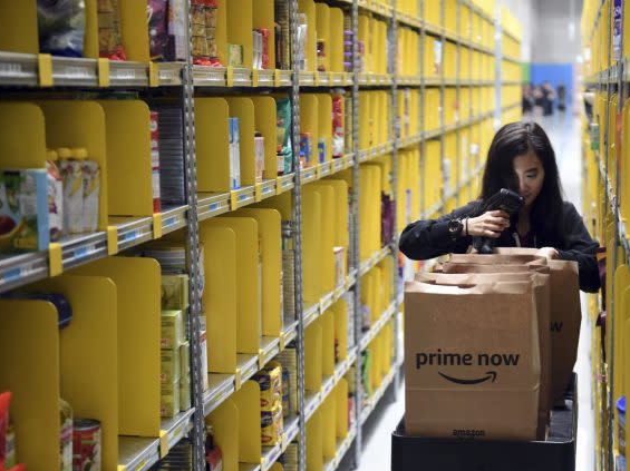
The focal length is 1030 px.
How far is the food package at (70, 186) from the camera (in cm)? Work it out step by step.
Endpoints: (70, 149), (71, 234)
Physical span ≈ 18.8 cm
Span in the image = √((71 − 70)² + (234 − 149)²) = 85 px
Depth = focal length × physical span / span in the image = 1030 × 18.8 / 85 = 227.8 cm
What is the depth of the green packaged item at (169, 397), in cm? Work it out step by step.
Endpoints: (170, 383), (170, 417)
Physical span ≈ 9.4 cm
Span in the image = 417 − 383 = 34 px
Depth = focal length × physical span / span in the image = 1030 × 9.4 / 34 = 284.8 cm
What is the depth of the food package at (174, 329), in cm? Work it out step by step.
Endpoints: (173, 309), (173, 349)
Physical span ≈ 10.6 cm
Span in the image = 349 − 309 = 40 px
Depth = focal length × physical span / span in the image = 1030 × 10.6 / 40 = 272.9 cm
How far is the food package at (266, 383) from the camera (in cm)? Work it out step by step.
Endpoints: (271, 362), (273, 410)
Physical span ≈ 17.3 cm
Span in the image = √((273 − 271)² + (410 − 362)²) = 48 px
Depth = focal length × physical span / span in the image = 1030 × 17.3 / 48 = 371.2 cm
